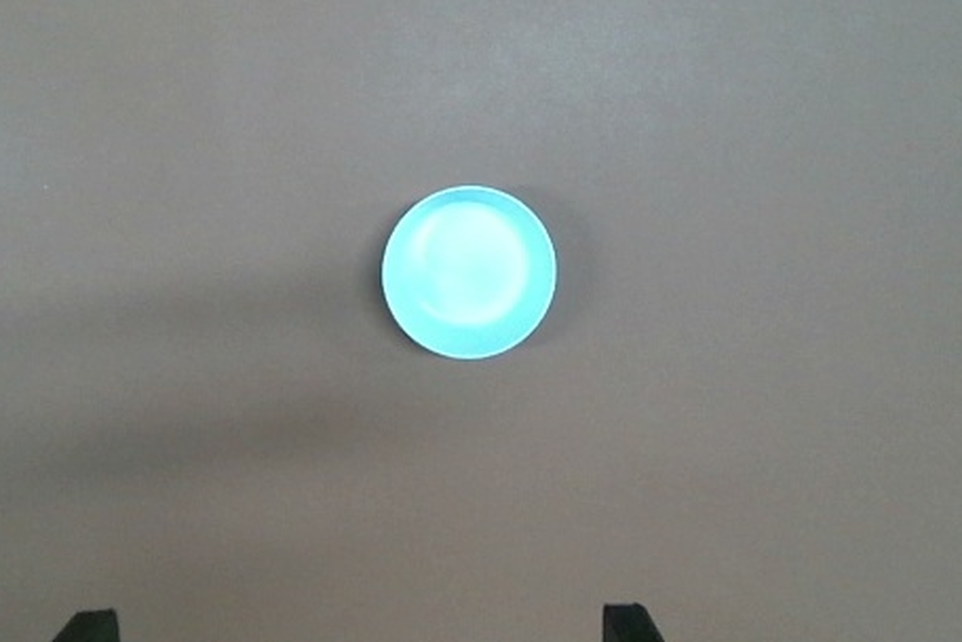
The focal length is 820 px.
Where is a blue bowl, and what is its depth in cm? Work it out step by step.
Location: (467, 273)
Opposite edges: (380, 273), (558, 273)
Span in pixels = 558 - 380 = 178 px
True span: about 12.6 cm
Depth = focal length * true span / span in pixels = 820 * 12.6 / 178 = 58.0 cm
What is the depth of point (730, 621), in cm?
66.1
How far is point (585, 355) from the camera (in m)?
0.619
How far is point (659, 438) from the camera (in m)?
0.631
